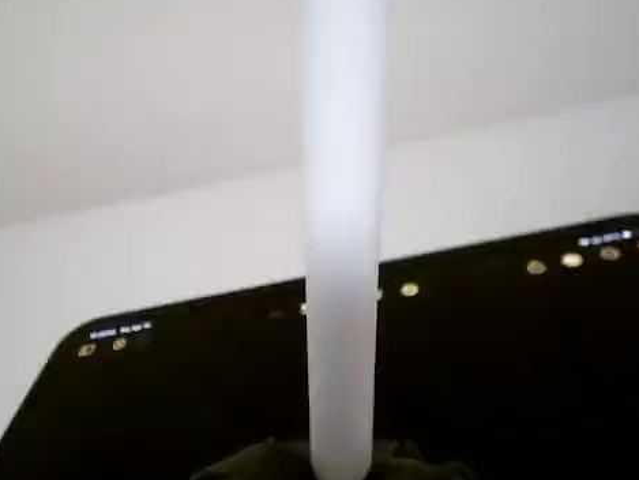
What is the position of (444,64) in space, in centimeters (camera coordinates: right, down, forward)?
(7.4, -10.4, 30.1)

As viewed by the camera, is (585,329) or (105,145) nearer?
(585,329)

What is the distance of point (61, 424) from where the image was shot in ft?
0.540

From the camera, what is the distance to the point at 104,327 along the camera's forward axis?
0.212 m

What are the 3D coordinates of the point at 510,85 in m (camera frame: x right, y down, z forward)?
(0.113, -0.092, 0.306)

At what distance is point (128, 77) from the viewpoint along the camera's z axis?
0.306 meters

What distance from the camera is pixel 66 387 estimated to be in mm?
182

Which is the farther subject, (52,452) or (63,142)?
(63,142)

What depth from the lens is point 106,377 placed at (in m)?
0.180

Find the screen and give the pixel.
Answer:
(572,397)

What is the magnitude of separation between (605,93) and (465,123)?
7.7 cm

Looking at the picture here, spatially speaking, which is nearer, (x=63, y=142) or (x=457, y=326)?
(x=457, y=326)

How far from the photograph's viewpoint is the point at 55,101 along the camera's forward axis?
0.312m

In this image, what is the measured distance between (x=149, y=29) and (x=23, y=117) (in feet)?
0.377

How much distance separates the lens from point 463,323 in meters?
0.169

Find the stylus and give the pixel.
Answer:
(345, 179)

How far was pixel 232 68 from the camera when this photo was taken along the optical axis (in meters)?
0.304

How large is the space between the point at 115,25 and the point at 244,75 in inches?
3.39

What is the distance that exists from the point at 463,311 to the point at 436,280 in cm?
2.2
